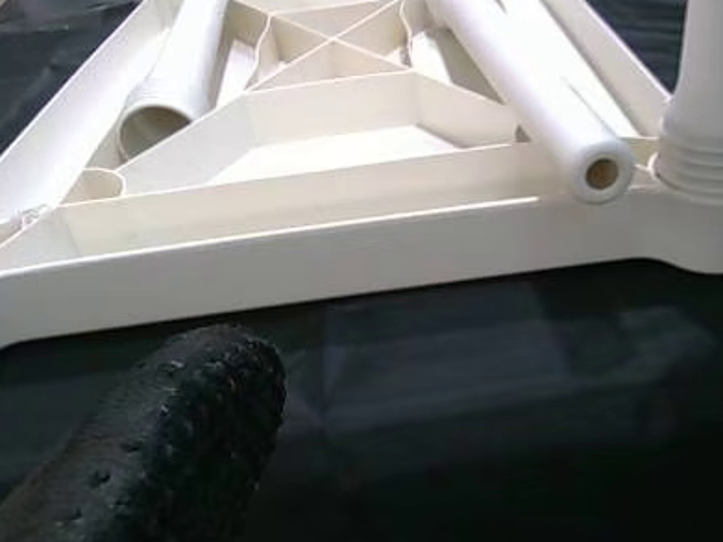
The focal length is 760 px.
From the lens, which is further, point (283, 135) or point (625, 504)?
point (283, 135)

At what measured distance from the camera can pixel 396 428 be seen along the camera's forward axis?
267 mm

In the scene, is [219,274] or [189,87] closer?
[219,274]

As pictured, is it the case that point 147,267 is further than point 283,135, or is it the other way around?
point 283,135

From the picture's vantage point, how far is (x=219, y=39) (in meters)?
0.56

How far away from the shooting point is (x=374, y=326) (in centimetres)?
30.5

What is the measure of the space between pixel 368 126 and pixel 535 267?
17.4 centimetres

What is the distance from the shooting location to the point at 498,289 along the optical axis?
30.8 centimetres

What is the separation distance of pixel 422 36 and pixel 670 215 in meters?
0.32

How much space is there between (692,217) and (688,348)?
5.1 cm

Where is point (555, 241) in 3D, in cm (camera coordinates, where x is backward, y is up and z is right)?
(-30.0, 1.2, 7.9)

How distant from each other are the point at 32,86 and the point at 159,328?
1.249ft

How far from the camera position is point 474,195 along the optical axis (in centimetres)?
34.1

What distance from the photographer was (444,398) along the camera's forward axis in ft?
0.88

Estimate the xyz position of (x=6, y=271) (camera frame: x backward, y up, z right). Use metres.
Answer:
(-0.321, 0.000, -0.141)

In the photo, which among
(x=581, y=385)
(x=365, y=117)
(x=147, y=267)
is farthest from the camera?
(x=365, y=117)

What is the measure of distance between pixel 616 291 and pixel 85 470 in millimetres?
258

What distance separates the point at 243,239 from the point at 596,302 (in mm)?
143

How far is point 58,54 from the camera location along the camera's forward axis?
0.70m

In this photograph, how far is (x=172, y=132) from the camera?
0.44 metres

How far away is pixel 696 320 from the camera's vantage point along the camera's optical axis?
27.0cm

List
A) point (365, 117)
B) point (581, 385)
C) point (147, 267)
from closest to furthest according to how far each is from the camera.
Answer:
point (581, 385) < point (147, 267) < point (365, 117)

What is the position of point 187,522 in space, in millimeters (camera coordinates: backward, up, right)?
(-74, -24, -16)
